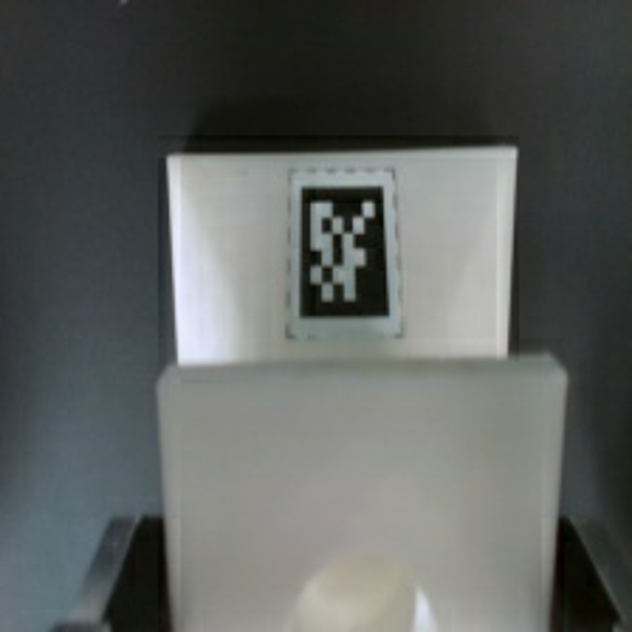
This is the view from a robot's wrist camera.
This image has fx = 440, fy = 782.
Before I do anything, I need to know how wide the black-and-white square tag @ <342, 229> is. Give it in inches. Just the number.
1.0
